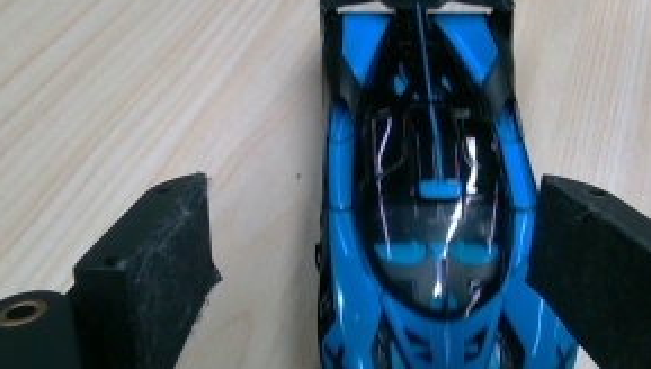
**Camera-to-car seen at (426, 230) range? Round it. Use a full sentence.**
Along the camera's viewing axis, the car seen at (426, 230) is 13cm out.

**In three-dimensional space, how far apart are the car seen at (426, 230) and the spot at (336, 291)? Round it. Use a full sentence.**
The distance separating the car seen at (426, 230) and the spot at (336, 291) is roughly 3cm.

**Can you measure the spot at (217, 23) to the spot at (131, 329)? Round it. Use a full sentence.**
The spot at (131, 329) lies at a distance from the spot at (217, 23) of about 17cm.

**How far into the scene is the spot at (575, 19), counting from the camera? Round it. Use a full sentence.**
The spot at (575, 19) is at a depth of 21cm.

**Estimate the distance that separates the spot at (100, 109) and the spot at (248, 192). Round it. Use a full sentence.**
Measured in 3D, the distance from the spot at (100, 109) to the spot at (248, 192) is 7cm.

